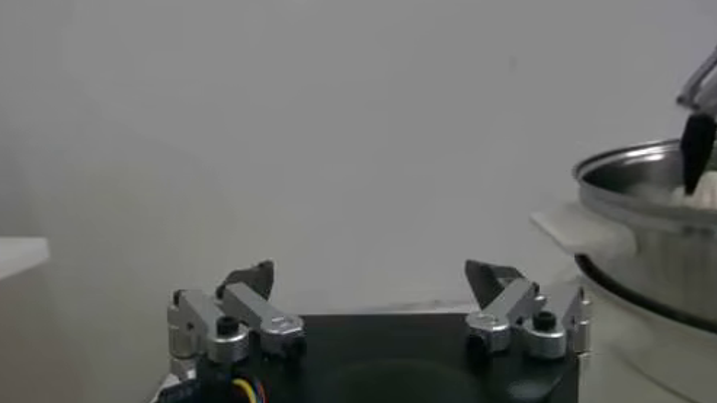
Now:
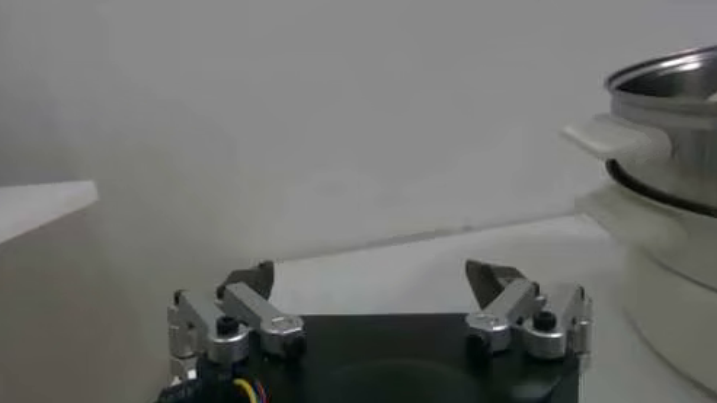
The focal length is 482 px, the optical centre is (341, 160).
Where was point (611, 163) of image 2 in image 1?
[580, 258]
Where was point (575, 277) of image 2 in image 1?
hidden
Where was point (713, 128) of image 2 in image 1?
[676, 231]
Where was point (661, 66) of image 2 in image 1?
[626, 155]
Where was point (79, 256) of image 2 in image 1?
[27, 311]
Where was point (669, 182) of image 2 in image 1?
[635, 281]
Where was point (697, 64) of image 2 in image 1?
[663, 156]
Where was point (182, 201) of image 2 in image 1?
[143, 258]
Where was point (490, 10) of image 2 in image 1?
[466, 87]
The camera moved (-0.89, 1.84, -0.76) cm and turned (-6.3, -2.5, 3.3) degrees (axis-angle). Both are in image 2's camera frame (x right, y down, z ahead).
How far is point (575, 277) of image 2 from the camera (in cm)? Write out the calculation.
Match in image 1: hidden, so can't triangulate
Depth ≈ 52.2 cm
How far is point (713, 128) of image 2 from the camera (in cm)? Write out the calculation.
Match in image 1: (676, 231)
Lens distortion: small
Without the rotation = (676, 231) rotated by (6.3, 2.5, -3.3) degrees = (707, 159)
Disparity in y = 159 - 128 = 31 px
Pixels from centre = 159 - 160 = -1 px
Depth = (focal length * move down - pixels from centre * move ahead) / disparity = (482 * 1.84 - (-1) * (-0.76)) / 31 = (886.88 - 0.76) / 31 = 886.12 / 31 = 28.6 cm
